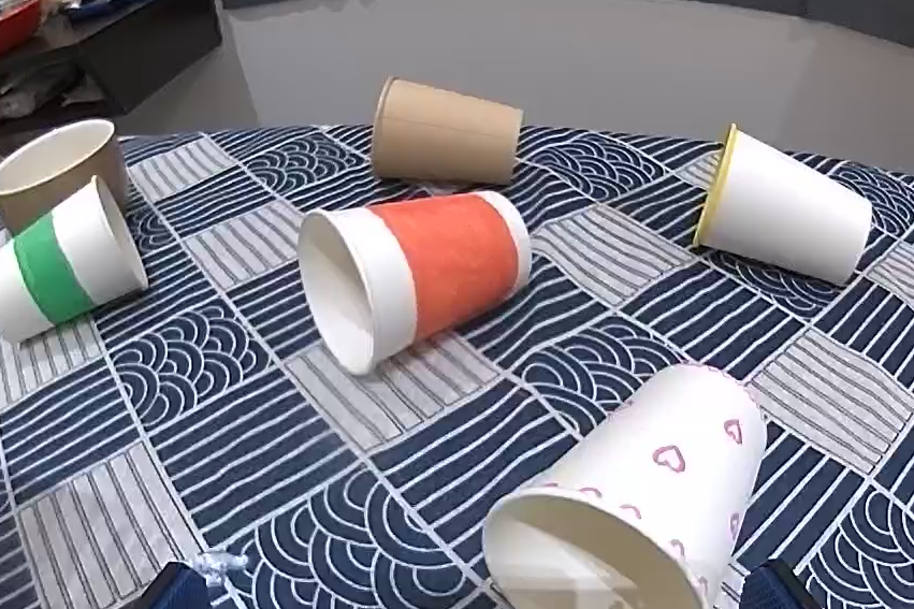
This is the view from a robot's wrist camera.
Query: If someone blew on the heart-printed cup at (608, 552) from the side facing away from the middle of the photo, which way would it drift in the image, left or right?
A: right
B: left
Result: B
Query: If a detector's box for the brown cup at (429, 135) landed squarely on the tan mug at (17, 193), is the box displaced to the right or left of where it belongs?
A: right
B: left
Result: B
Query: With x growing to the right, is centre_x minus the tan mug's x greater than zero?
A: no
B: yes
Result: B
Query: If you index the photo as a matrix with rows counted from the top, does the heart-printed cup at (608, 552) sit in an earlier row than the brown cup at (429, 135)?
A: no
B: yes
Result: A
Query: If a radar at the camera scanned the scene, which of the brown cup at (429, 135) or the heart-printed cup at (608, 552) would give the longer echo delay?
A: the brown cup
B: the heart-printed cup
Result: A
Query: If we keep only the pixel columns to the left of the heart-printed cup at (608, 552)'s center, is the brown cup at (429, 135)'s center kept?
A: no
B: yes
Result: B
